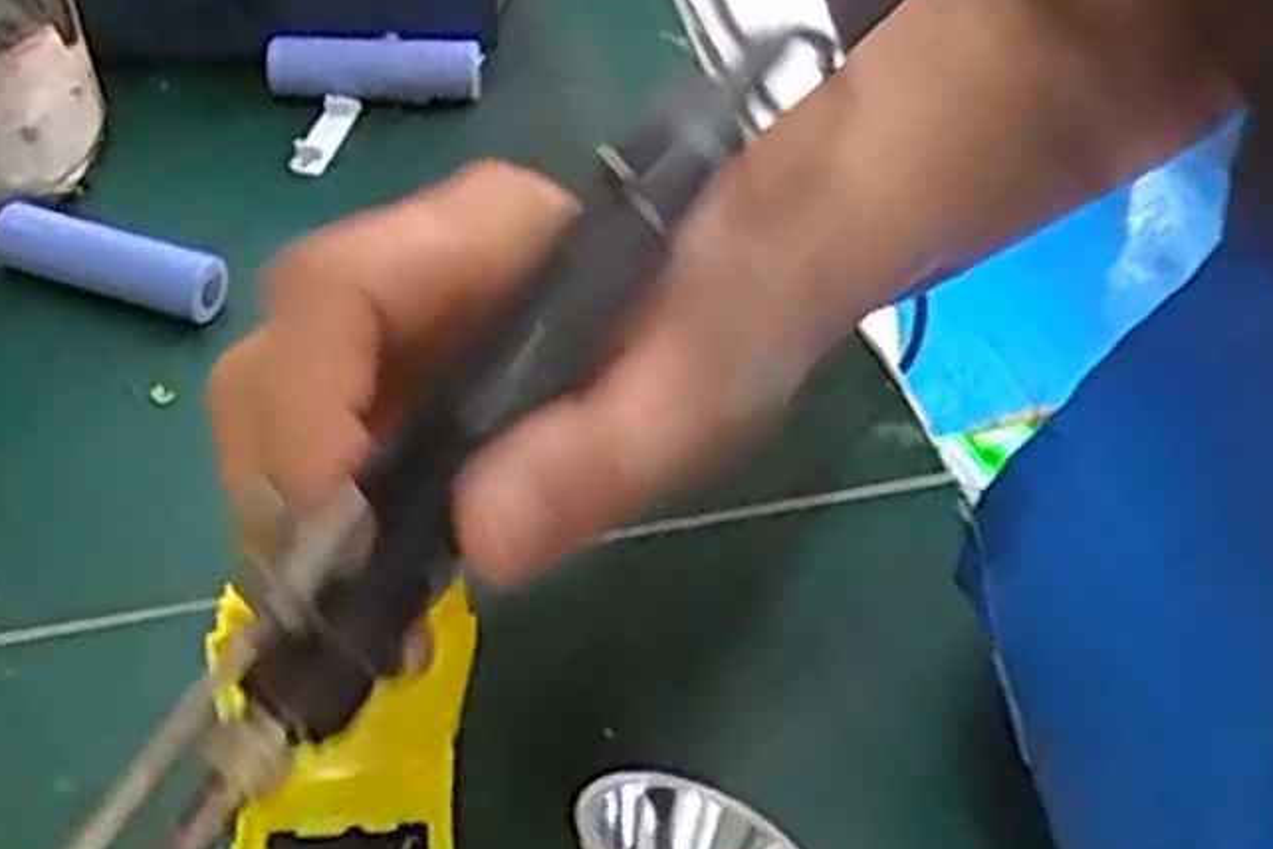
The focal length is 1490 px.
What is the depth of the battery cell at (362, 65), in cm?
46.5
